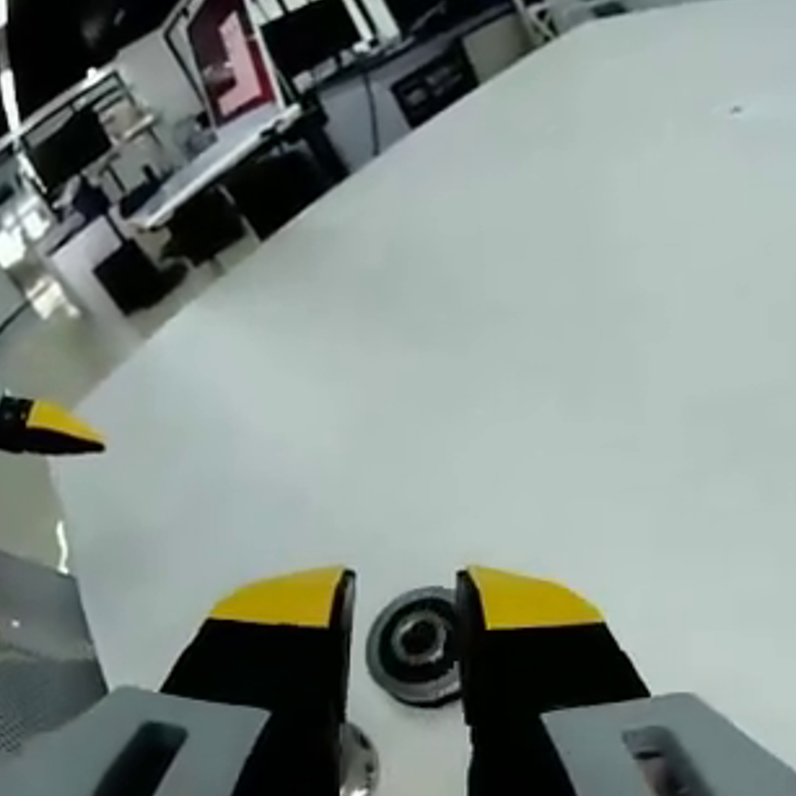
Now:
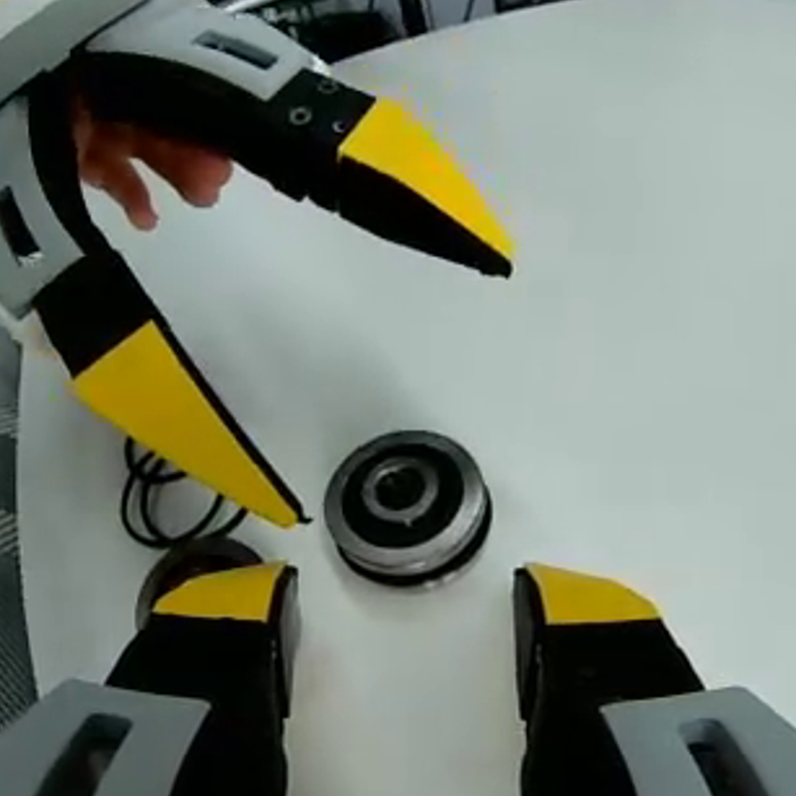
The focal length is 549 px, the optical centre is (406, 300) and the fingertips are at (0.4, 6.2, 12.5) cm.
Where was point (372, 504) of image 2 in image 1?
[400, 653]
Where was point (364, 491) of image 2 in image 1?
[393, 643]
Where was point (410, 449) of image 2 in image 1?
[423, 603]
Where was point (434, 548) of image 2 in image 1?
[450, 677]
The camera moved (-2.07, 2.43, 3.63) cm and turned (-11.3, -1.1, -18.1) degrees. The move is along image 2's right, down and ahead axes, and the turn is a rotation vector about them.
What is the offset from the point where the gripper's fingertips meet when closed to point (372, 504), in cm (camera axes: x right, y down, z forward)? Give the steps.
Match in image 1: (400, 653)
Lens distortion: too large to triangulate
Depth ≈ 13.1 cm
Right of the camera ≈ -0.9 cm
Down from the camera ≈ 5.1 cm
From the fingertips = (right, down, depth) − fingertips = (-0.9, 5.1, 13.1) − (0.4, 6.2, 12.5) = (-1.3, -1.1, 0.6) cm
Would the fingertips close on that exact spot? maybe
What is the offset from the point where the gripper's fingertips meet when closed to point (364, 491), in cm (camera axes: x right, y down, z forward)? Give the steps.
Match in image 1: (393, 643)
Lens distortion: too large to triangulate
Depth ≈ 13.5 cm
Right of the camera ≈ -1.1 cm
Down from the camera ≈ 4.9 cm
From the fingertips = (right, down, depth) − fingertips = (-1.1, 4.9, 13.5) − (0.4, 6.2, 12.5) = (-1.5, -1.3, 1.0) cm
Would the fingertips close on that exact spot? maybe
